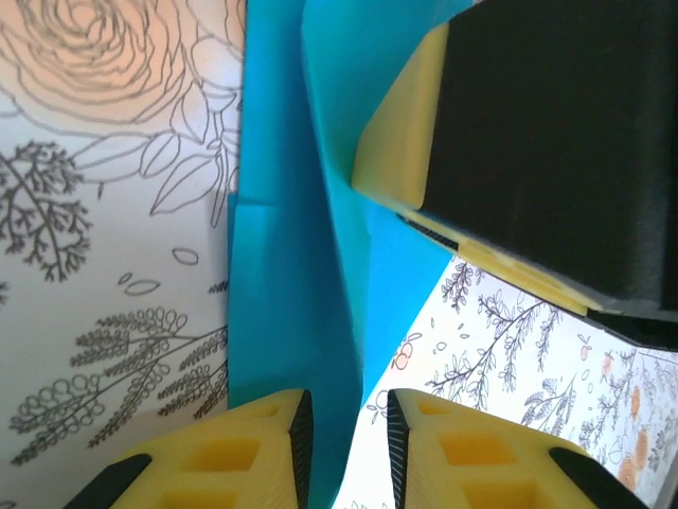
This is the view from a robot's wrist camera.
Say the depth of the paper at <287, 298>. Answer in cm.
~9.7 centimetres.
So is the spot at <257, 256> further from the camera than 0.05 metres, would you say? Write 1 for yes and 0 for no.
1
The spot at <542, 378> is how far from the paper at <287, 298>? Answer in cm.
~14.9 centimetres.
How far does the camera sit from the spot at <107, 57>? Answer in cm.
~7.5 centimetres.
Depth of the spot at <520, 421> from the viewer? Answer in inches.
~6.9 inches.
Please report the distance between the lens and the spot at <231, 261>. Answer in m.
~0.090 metres.
